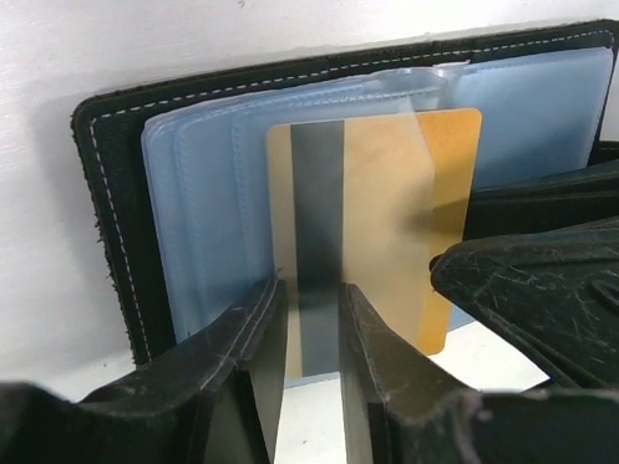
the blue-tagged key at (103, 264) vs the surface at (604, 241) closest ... Not in the image
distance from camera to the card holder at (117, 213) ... 12.1 centimetres
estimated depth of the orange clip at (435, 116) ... No orange clip in view
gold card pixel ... (390, 213)
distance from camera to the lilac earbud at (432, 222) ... Not in view
